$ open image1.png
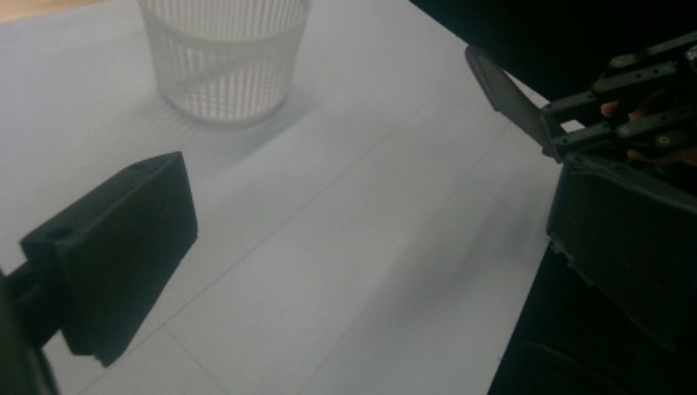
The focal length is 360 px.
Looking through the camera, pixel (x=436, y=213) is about 0.346 metres away.
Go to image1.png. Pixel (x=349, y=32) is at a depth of 0.466 metres.
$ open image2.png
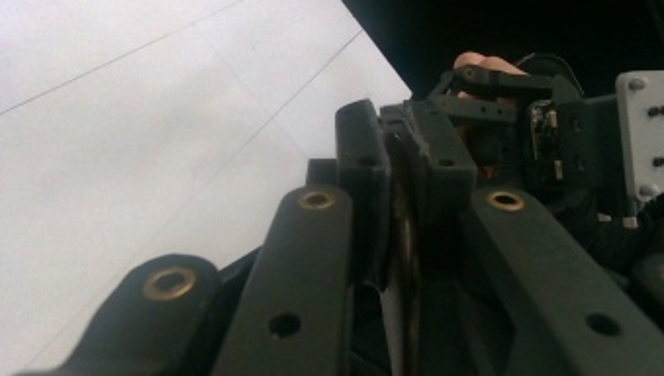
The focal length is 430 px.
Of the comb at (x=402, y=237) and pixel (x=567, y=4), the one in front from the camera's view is the comb at (x=402, y=237).
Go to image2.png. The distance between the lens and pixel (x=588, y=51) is 1.081 metres.
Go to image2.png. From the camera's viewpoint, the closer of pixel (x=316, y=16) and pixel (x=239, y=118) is pixel (x=239, y=118).
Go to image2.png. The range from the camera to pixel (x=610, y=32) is 1.033 metres.
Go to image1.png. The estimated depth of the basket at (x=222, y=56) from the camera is 0.255 metres.
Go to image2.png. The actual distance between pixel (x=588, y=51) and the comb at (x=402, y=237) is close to 1.254 metres.
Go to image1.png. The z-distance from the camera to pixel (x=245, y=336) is 0.235 metres.
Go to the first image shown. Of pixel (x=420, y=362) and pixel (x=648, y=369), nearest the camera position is pixel (x=420, y=362).
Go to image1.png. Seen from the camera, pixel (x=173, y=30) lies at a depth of 0.239 metres.
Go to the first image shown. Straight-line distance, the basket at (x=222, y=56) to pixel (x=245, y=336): 0.195 metres.
